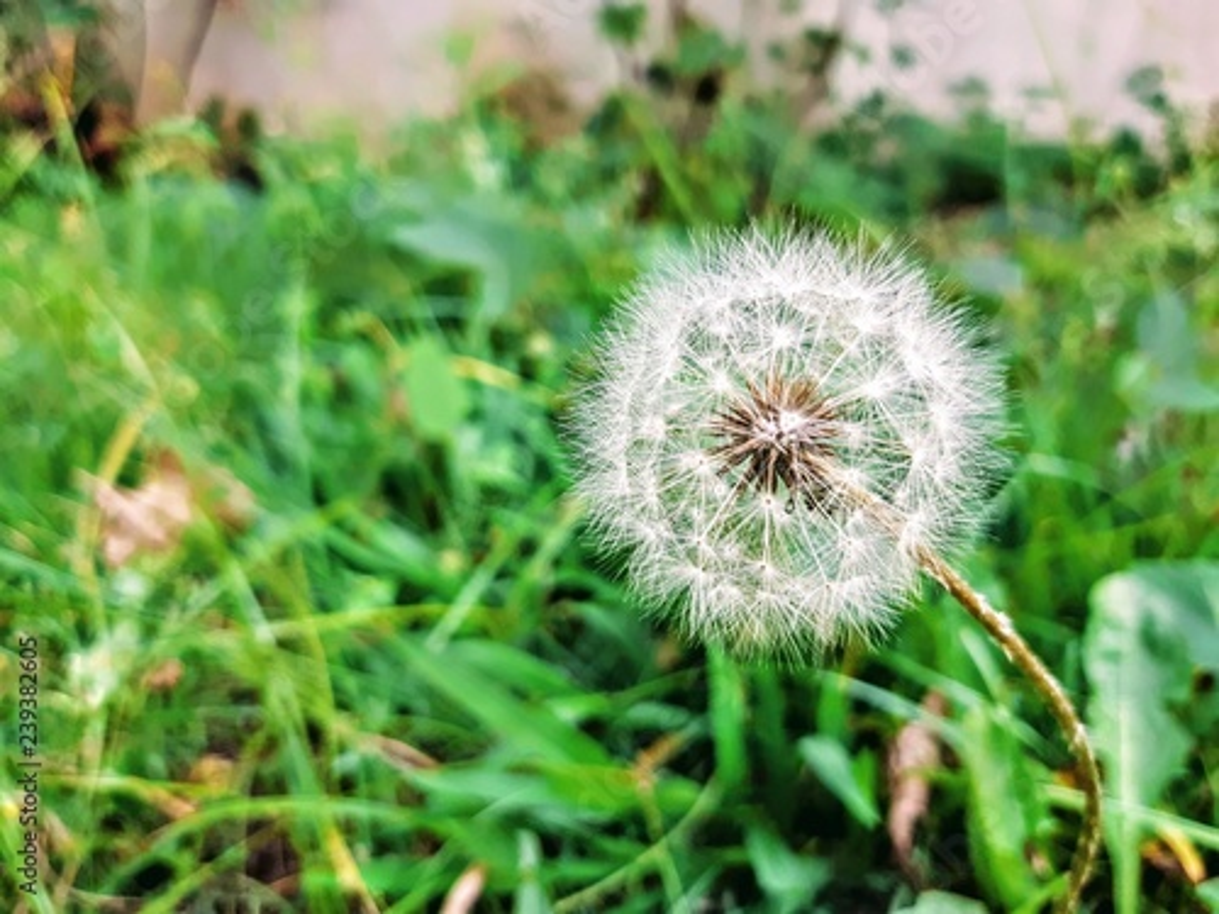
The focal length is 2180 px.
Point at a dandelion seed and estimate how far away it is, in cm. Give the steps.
Location: (786, 437)
Opposite edges: (693, 637), (878, 257)
Span in the image = √((878 − 693)² + (637 − 257)²) = 423 px
Actual span ≈ 4.7 cm
Depth = focal length × actual span ÷ span in the image = 2180 × 4.7 ÷ 423 = 24.2 cm
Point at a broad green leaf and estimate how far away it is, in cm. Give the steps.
Location: (435, 391)
Opposite edges: (422, 337), (444, 439)
Span in the image = √((444 − 422)² + (439 − 337)²) = 104 px
Actual span ≈ 1.7 cm
Depth = focal length × actual span ÷ span in the image = 2180 × 1.7 ÷ 104 = 35.6 cm
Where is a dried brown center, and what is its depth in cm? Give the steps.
Location: (778, 437)
Opposite edges: (725, 408), (830, 469)
Span in the image = √((830 − 725)² + (469 − 408)²) = 121 px
Actual span ≈ 1.3 cm
Depth = focal length × actual span ÷ span in the image = 2180 × 1.3 ÷ 121 = 23.4 cm
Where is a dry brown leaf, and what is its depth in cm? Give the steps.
Location: (913, 783)
Opposite edges: (908, 878), (927, 693)
Span in the image = √((927 − 908)² + (878 − 693)²) = 186 px
Actual span ≈ 2.6 cm
Depth = focal length × actual span ÷ span in the image = 2180 × 2.6 ÷ 186 = 30.5 cm
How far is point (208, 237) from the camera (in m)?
0.46
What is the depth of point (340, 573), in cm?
35.2
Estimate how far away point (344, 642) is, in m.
0.34
